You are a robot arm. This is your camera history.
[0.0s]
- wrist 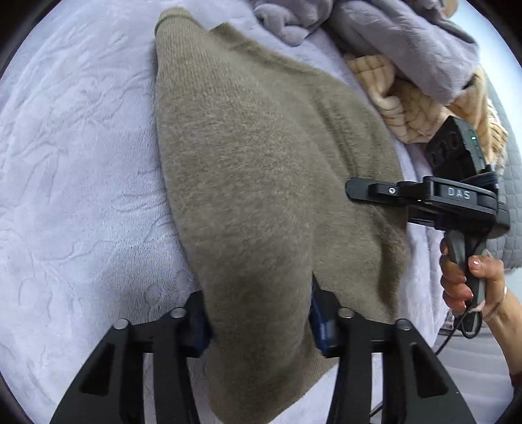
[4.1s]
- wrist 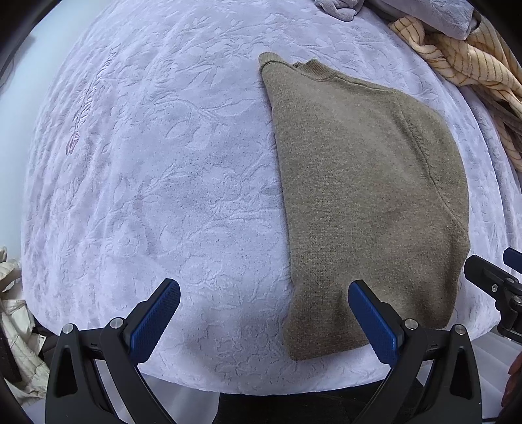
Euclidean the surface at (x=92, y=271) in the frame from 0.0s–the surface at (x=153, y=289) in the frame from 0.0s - 4.8 cm.
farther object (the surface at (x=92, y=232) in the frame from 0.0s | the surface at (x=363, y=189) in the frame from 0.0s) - The surface at (x=363, y=189) in the frame from 0.0s.
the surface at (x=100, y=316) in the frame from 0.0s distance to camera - 9.8 cm.
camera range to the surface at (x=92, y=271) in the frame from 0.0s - 10.0 cm.
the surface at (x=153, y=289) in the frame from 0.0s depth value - 12.0 cm.
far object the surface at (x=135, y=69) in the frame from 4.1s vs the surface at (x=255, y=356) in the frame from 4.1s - The surface at (x=135, y=69) in the frame from 4.1s.
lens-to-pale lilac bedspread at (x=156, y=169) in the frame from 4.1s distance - 23.0 cm.
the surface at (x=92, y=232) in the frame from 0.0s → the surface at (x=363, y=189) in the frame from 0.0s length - 24.8 cm.
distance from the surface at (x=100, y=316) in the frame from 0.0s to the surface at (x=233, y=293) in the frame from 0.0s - 11.0 cm.
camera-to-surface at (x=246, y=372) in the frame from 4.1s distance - 20.1 cm.
